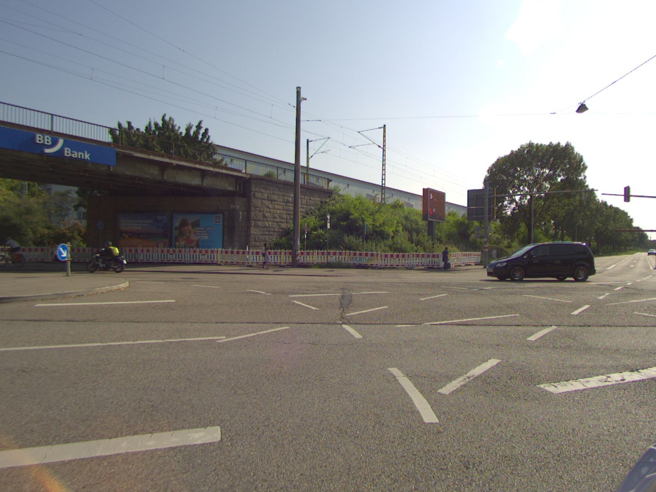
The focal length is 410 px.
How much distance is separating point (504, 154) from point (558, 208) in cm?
984

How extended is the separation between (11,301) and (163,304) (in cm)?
364

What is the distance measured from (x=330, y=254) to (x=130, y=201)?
48.7 feet

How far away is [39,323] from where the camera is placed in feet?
24.3

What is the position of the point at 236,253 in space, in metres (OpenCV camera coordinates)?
(-6.20, 0.47, 28.04)

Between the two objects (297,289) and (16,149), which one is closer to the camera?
(297,289)

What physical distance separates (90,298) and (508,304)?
33.4ft

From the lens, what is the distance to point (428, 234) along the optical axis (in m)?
38.5

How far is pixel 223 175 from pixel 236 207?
2.32 m

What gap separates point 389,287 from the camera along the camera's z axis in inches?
530

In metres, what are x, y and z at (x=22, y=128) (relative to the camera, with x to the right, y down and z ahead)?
(-13.94, -5.14, 18.92)

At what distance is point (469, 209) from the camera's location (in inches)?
1268

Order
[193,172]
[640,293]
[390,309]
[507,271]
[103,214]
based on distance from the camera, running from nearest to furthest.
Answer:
[390,309], [640,293], [507,271], [193,172], [103,214]

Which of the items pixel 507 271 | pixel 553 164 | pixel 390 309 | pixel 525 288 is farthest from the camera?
pixel 553 164

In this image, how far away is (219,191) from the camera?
101 feet

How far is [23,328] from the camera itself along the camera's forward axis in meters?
7.00

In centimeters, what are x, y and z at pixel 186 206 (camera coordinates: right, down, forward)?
(-1004, -271, 2946)

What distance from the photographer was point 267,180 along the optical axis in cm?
3105

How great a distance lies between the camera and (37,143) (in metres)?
19.3

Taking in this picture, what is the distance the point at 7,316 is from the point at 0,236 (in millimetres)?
30928

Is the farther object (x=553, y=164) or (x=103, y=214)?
(x=553, y=164)

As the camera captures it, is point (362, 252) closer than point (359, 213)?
Yes

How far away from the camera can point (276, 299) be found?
1031 cm
